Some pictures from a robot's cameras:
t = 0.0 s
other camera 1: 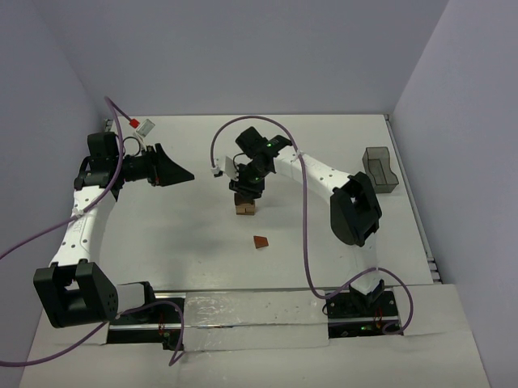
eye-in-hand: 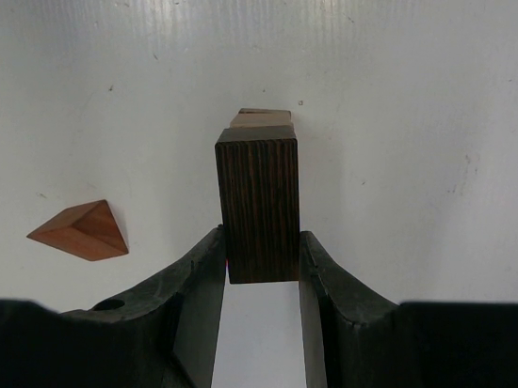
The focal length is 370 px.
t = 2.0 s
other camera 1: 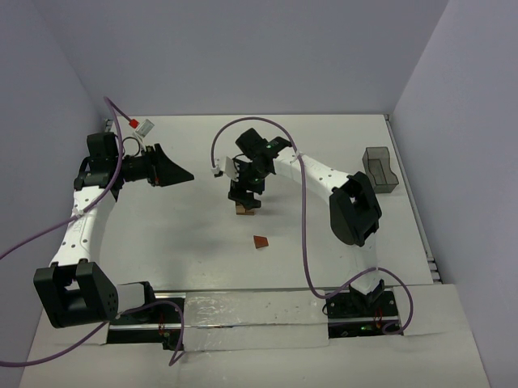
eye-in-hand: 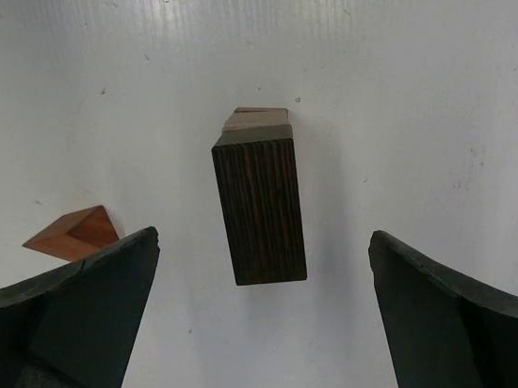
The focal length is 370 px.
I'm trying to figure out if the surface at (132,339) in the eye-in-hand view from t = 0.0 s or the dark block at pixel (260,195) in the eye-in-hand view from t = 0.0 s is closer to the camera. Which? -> The surface at (132,339) in the eye-in-hand view from t = 0.0 s.
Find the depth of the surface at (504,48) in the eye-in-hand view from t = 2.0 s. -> Roughly 0.193m.
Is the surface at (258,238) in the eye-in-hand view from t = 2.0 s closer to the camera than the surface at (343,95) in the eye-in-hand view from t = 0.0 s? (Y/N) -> Y.
